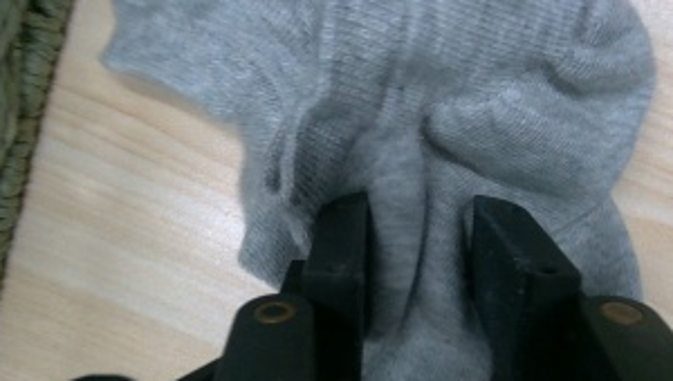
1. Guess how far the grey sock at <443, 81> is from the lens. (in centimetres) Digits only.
8.8
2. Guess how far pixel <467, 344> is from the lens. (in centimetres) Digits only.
9.5
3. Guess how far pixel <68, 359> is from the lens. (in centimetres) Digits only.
13.6
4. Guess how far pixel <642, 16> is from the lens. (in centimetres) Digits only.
9.9
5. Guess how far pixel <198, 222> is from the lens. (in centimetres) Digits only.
12.3
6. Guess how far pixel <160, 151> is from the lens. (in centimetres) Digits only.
12.1
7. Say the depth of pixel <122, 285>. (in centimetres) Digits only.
12.9
